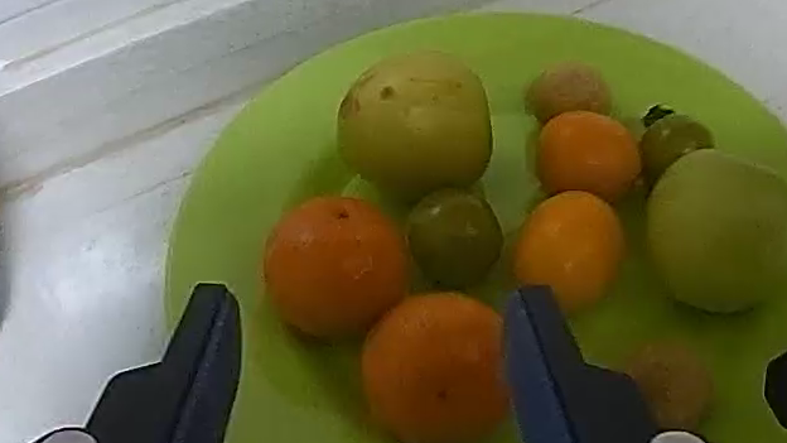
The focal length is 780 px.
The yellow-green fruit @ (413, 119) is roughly 4.8 centimeters across.
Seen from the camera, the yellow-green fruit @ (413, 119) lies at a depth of 23.5 centimeters.
